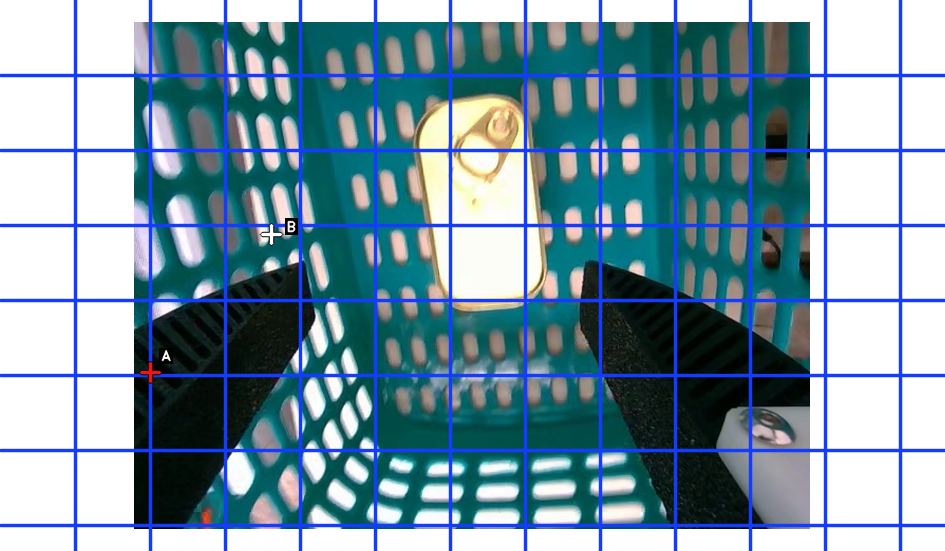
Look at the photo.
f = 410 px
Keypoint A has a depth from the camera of 78 millimetres.
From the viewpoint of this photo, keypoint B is 204 millimetres away.
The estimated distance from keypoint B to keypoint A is 137 millimetres.
